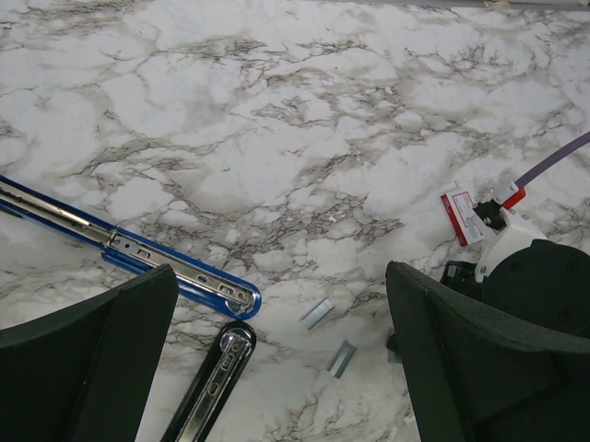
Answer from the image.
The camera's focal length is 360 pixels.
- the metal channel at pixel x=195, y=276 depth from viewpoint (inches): 13
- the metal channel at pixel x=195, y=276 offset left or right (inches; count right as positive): -3
